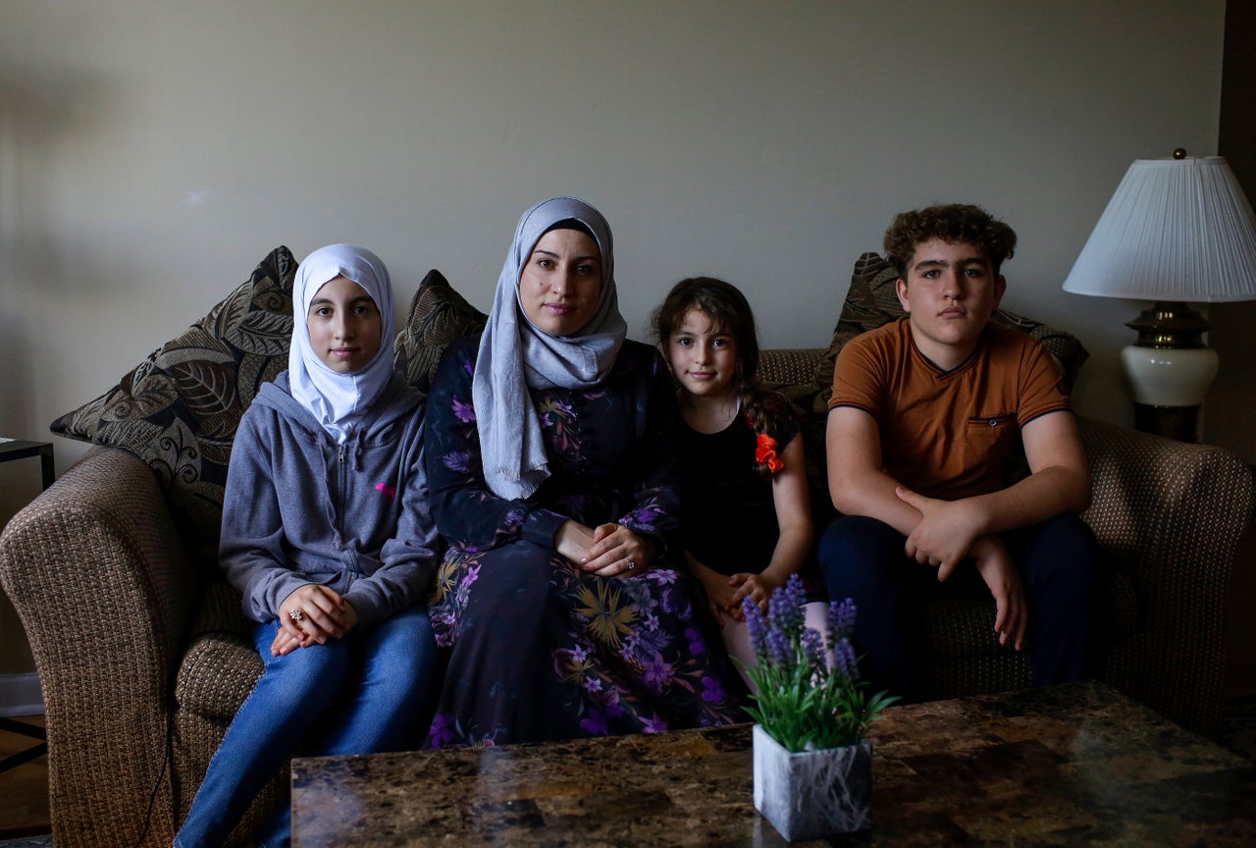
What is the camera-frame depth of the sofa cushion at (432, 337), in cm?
233.4
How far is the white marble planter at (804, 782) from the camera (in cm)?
112.7
